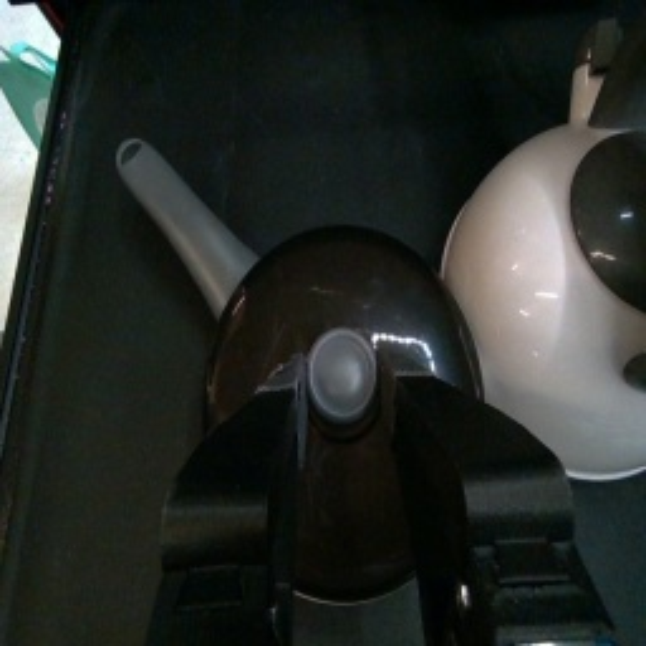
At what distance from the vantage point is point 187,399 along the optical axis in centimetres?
20.6

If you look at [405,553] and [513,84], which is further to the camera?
[513,84]

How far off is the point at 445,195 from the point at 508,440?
0.179 metres

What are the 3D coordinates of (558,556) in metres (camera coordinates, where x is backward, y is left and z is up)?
(-0.070, -0.042, -0.031)

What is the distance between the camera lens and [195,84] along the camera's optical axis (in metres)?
0.283

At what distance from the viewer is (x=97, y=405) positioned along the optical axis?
207 millimetres

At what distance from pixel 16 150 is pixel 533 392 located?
1541 millimetres

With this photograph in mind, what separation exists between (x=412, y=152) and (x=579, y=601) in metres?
0.220

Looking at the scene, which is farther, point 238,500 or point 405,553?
point 405,553

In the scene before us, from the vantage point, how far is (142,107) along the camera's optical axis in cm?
27.9

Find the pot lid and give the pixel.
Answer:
(293,293)

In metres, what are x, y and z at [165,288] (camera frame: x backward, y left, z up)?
(-0.228, 0.091, 0.015)

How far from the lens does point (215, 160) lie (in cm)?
25.8

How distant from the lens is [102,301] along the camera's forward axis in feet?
0.748

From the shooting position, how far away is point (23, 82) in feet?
3.121

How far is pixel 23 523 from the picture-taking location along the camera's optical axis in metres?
0.190

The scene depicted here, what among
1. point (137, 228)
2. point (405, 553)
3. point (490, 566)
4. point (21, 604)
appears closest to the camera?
point (490, 566)

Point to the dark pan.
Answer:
(352, 291)

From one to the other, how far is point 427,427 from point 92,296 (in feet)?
0.698
